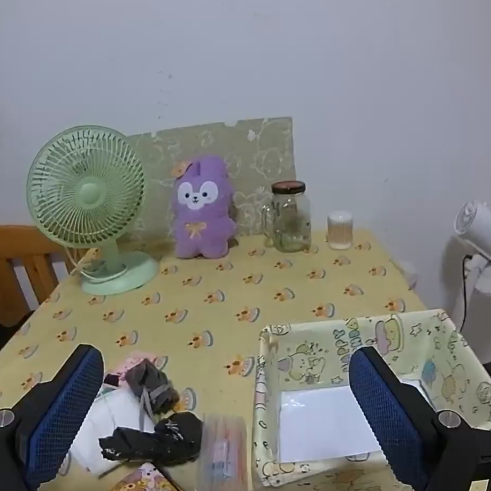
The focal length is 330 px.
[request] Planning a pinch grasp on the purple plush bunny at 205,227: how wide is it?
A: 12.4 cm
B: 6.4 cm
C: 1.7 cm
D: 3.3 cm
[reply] A
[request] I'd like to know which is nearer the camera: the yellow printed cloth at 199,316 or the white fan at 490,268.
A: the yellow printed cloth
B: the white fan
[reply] A
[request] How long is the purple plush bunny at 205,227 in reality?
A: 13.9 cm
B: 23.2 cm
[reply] B
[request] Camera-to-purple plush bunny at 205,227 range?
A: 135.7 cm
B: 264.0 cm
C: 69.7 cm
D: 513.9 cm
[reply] C
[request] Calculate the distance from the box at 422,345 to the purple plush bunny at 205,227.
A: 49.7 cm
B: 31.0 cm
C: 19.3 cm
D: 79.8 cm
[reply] A
